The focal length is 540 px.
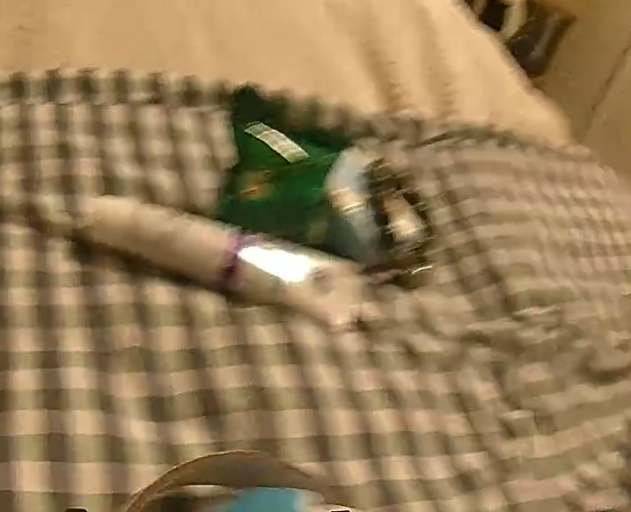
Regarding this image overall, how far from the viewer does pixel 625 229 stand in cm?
36.0

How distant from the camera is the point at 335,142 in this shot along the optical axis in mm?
241

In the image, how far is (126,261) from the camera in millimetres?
209

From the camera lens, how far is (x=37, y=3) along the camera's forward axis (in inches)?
11.32

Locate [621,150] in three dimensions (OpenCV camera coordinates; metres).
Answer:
(1.315, -0.516, 2.029)

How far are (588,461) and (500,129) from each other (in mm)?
225

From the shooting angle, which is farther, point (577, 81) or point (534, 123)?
point (577, 81)

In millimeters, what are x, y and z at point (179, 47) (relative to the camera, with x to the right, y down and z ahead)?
(-77, -133, 313)

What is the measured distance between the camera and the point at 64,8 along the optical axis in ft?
0.962

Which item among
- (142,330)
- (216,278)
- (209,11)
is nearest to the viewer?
(142,330)

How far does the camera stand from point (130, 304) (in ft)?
0.640

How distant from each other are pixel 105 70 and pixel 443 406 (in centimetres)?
23.6

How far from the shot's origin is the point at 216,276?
0.693 feet

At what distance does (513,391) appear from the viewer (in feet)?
0.771

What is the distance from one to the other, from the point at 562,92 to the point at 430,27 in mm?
2239

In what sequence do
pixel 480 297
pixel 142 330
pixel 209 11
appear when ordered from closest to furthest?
pixel 142 330 → pixel 480 297 → pixel 209 11

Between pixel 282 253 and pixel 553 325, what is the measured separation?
153 mm

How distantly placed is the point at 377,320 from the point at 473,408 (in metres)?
0.056

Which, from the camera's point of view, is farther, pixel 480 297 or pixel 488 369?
pixel 480 297

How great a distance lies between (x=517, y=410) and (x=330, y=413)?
0.320 ft

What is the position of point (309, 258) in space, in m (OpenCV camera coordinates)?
(-0.003, 0.001, 0.229)

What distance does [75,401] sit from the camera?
158mm

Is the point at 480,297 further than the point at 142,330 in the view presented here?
Yes
